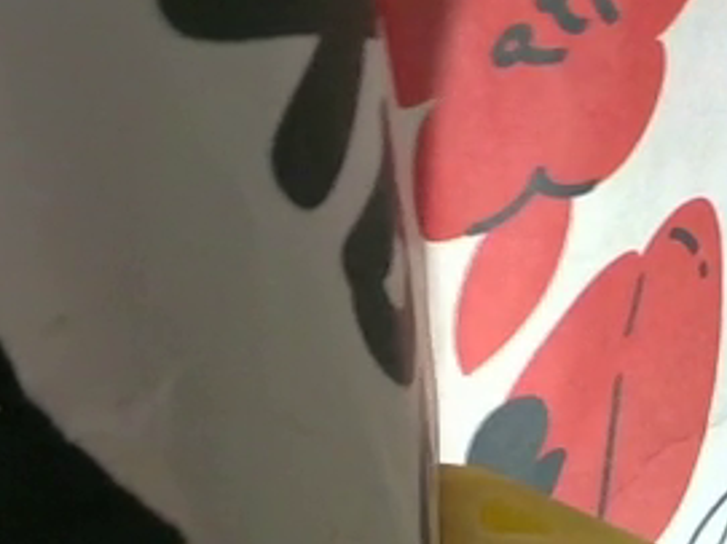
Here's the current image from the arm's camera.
How far off is the point at <562, 363> from whoever took this picture?
Roughly 4.6 in.

What is the depth value of the point at <344, 28>?
2.4 in.

what is distance between the point at <328, 151> and the point at <457, 330>
Roughly 1.6 in in a straight line.

Need to know the nearer one: the point at <433, 143> or the point at <328, 151>.
Pretty sure it's the point at <328, 151>.

Which sits closer to the camera, the point at <293, 274> or the point at <639, 73>, in this frame?
The nearer one is the point at <293, 274>.

